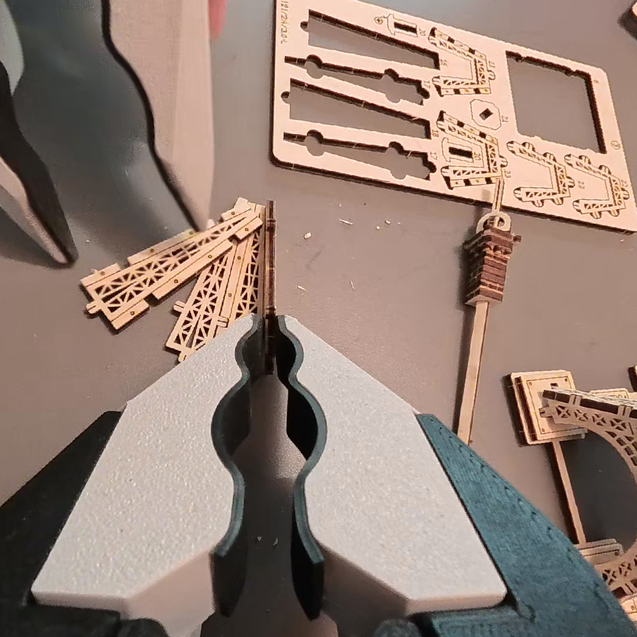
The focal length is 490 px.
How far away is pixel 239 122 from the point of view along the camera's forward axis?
0.612ft

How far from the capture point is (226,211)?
17.0 cm

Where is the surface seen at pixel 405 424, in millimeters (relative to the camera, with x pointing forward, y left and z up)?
(93, -15, -21)

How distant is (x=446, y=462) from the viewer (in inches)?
3.34

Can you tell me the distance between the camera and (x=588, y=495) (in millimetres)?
178

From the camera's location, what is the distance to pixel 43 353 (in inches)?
5.20

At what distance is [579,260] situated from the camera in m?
0.22

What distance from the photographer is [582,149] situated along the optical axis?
0.808 feet

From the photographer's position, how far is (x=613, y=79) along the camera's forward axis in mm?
274

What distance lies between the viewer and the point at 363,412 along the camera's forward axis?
9.5cm
